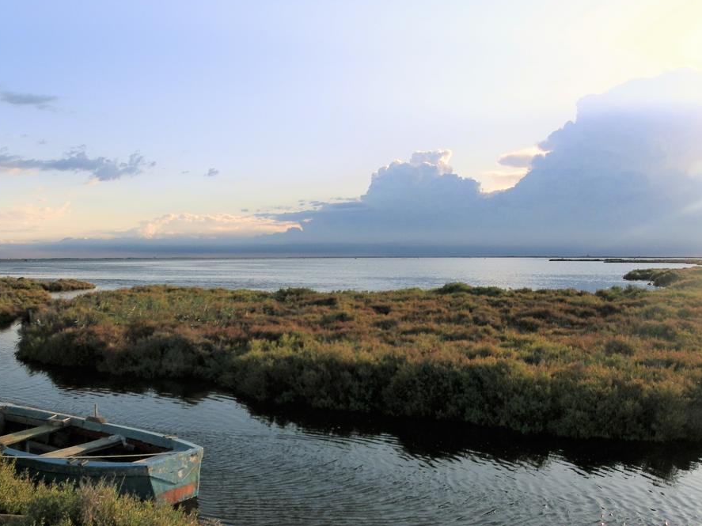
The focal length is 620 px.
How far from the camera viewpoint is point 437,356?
19.4 m

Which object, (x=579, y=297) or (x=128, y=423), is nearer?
(x=128, y=423)

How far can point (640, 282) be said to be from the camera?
270 feet

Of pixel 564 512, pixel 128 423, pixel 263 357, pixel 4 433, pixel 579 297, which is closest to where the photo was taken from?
pixel 564 512

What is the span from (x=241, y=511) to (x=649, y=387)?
1102cm

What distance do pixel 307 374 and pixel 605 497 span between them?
9.75 m

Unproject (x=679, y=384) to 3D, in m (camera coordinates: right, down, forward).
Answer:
(8.41, 3.14, 16.43)

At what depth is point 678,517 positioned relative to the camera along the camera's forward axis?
11.0 metres

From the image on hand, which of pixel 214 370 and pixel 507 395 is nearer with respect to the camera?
pixel 507 395

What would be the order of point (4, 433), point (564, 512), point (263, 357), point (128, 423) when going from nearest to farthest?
point (564, 512), point (4, 433), point (128, 423), point (263, 357)

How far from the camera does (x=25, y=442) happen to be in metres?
12.6

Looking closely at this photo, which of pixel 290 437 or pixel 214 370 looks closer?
pixel 290 437

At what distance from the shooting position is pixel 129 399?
1970 centimetres

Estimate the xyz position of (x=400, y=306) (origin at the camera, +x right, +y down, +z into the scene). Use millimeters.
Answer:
(2866, 2618, 36945)

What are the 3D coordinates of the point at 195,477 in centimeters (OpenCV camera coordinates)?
(-273, 378, 1064)

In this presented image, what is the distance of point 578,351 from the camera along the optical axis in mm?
20620

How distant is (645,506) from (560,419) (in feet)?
14.9

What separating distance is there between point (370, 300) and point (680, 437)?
2806 cm

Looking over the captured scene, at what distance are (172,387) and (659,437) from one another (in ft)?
49.4

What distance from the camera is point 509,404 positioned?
654 inches

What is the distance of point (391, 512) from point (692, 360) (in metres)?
12.3

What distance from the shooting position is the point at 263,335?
82.1 ft

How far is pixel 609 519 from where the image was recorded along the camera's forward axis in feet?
35.5
